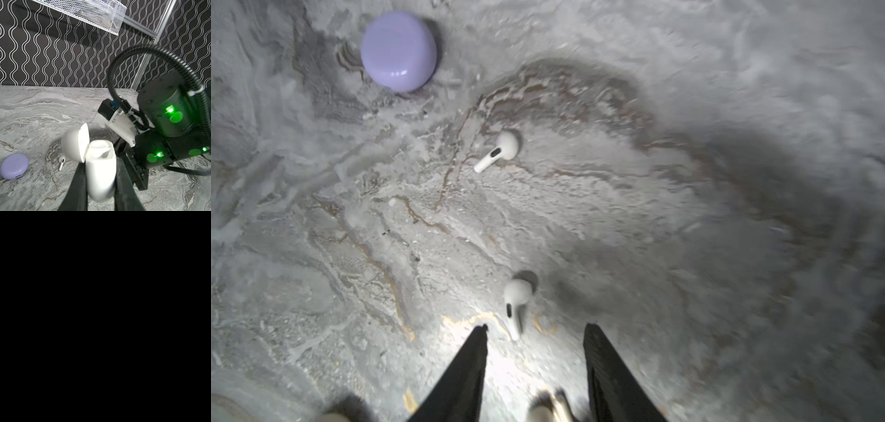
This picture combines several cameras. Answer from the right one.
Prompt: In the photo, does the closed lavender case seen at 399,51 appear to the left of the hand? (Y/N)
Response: Y

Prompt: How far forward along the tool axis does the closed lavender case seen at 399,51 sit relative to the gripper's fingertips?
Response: 11.7 cm

